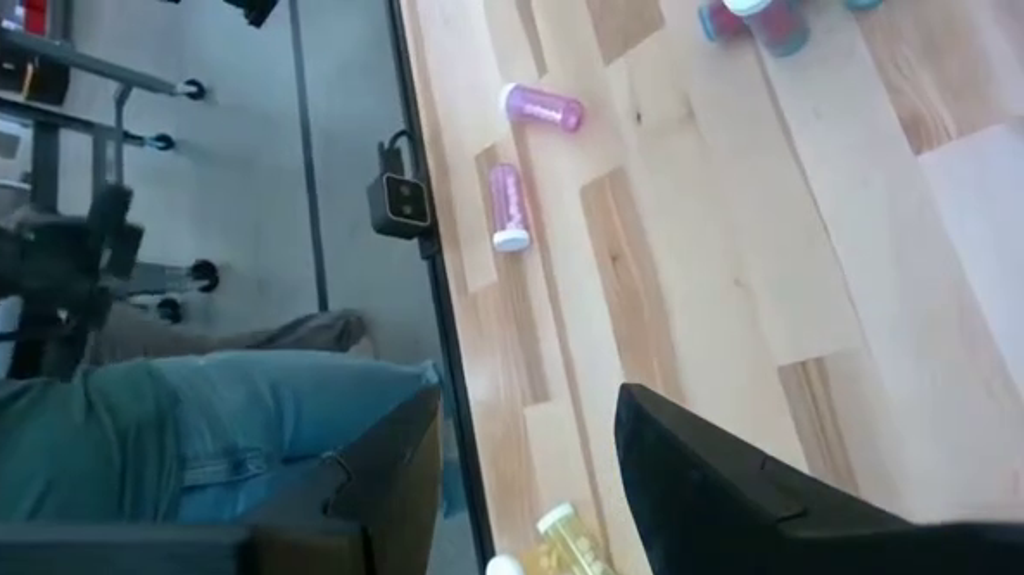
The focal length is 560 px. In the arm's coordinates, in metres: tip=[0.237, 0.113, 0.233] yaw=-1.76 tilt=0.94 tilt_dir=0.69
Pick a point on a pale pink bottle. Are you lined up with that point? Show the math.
Pale pink bottle: pixel (527, 104)
Spot straight below the gripper: (853, 414)
Error right in the picture: about -0.175 m
Error up in the picture: about 0.224 m
Picture right, in the arm's axes = (cos(yaw), sin(yaw)) = (cos(-1.76), sin(-1.76)) = (-0.188, -0.982)
Picture up, in the arm's axes = (-sin(yaw), cos(yaw)) = (0.982, -0.188)
Move = error right * picture right + error up * picture up = -0.175 * (-0.188, -0.982) + 0.224 * (0.982, -0.188) = (0.253, 0.130) m
Goal = tip + move = (0.237, 0.113) + (0.253, 0.130) = (0.490, 0.243) m
Distance to move = sqrt(0.253^2 + 0.130^2) = 0.284 m
Lined up (within 0.02 m)? 0.284 >= 0.02, so no
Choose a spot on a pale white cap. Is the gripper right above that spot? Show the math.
Pale white cap: pixel (565, 510)
Spot straight below the gripper: (853, 414)
Error right in the picture: about -0.164 m
Error up in the picture: about -0.062 m
Picture right, in the arm's axes = (cos(yaw), sin(yaw)) = (cos(-1.76), sin(-1.76)) = (-0.188, -0.982)
Picture up, in the arm's axes = (-sin(yaw), cos(yaw)) = (0.982, -0.188)
Move = error right * picture right + error up * picture up = -0.164 * (-0.188, -0.982) + (-0.062) * (0.982, -0.188) = (-0.030, 0.173) m
Goal = tip + move = (0.237, 0.113) + (-0.030, 0.173) = (0.207, 0.286) m
Distance to move = sqrt((-0.030)^2 + 0.173^2) = 0.176 m
Lined up (within 0.02 m)? 0.176 >= 0.02, so no
